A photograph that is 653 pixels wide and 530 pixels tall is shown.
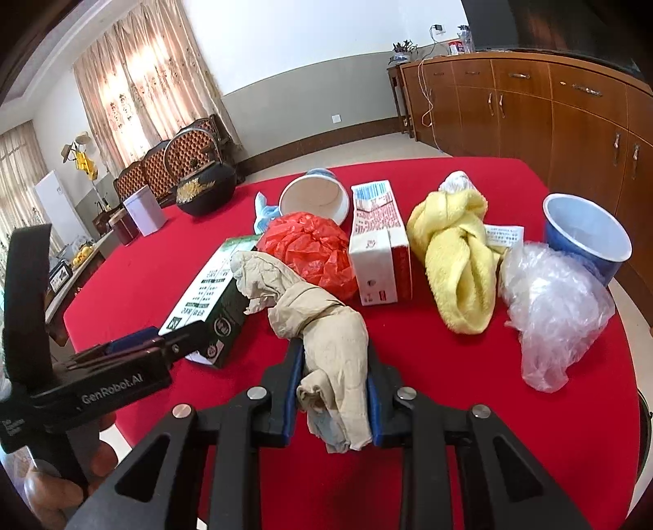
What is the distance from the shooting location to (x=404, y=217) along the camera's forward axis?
0.251m

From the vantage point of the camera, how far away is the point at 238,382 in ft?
0.531

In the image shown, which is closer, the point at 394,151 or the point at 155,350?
the point at 155,350

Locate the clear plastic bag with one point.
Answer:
(551, 302)

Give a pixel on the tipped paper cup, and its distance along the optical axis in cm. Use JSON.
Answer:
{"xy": [314, 200], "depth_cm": 25.1}

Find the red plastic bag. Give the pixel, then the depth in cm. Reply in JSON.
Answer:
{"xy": [314, 253], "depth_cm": 17.0}

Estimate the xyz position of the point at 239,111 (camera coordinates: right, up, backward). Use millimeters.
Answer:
(-912, 1739, -2022)

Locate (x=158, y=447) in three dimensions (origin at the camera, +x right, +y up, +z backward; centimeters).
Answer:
(-5.0, -4.9, -4.8)

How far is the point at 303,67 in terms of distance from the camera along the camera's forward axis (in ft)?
5.888

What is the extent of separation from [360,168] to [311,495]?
1.433 feet

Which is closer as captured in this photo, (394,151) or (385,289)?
(385,289)

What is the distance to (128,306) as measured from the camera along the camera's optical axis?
302 millimetres

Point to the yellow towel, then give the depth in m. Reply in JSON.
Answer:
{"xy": [453, 261], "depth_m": 0.133}

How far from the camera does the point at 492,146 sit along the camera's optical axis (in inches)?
40.38

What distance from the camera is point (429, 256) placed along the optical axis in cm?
14.6

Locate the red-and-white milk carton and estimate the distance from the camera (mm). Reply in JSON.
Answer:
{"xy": [380, 253], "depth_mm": 145}

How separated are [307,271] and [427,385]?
0.104m

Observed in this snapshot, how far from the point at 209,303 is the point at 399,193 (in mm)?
252

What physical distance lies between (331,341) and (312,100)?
270.1 cm

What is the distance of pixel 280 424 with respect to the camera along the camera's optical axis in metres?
0.065

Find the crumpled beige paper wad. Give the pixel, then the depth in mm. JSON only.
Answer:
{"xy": [318, 326], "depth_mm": 107}

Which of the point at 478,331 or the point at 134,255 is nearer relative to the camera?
the point at 478,331

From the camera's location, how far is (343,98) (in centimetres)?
207.7
